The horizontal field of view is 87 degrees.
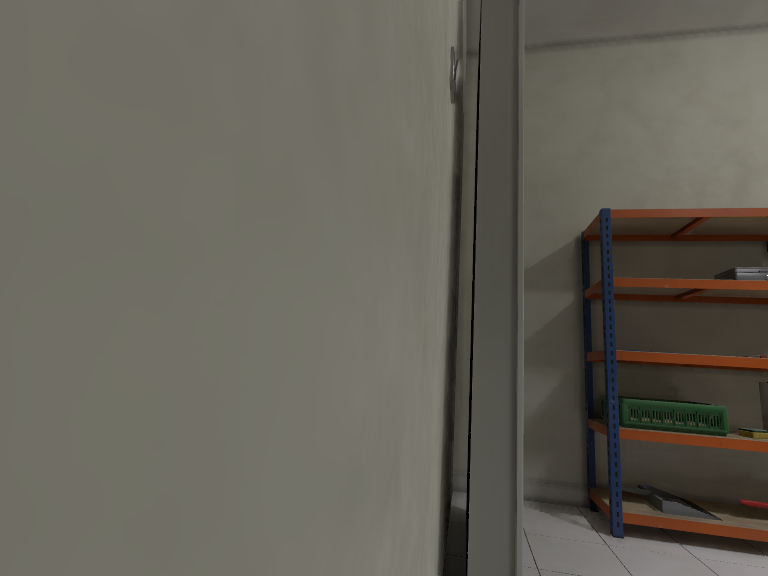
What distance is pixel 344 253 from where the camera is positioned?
179mm

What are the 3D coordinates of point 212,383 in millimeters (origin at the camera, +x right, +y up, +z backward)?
(-38, -21, -88)

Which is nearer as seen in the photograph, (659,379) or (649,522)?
(649,522)

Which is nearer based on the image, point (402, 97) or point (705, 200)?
point (402, 97)

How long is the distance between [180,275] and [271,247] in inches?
1.47

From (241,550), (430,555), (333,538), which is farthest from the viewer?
(430,555)

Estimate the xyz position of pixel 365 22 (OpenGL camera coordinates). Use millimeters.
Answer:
(-9, 133, -203)

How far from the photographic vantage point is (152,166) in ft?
0.230

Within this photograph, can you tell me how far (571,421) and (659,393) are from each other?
1.455ft

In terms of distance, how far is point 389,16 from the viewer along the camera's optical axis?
0.848ft

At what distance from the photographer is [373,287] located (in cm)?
23.6

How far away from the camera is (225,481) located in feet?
0.309

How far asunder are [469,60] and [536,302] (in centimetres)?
159.5

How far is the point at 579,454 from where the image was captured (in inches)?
79.44

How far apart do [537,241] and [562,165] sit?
0.476 m

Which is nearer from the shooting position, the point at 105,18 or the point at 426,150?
the point at 105,18

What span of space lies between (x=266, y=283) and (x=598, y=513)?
232.3 cm

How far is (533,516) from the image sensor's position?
1799 millimetres

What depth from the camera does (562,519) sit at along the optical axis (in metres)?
1.786

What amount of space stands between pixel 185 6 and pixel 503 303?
1029 mm

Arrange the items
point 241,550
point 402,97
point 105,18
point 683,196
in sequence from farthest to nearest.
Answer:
point 683,196, point 402,97, point 241,550, point 105,18

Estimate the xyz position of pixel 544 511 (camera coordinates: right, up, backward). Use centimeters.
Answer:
(74.5, -103.8, -187.4)

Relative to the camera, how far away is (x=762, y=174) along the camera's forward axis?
82.78 inches
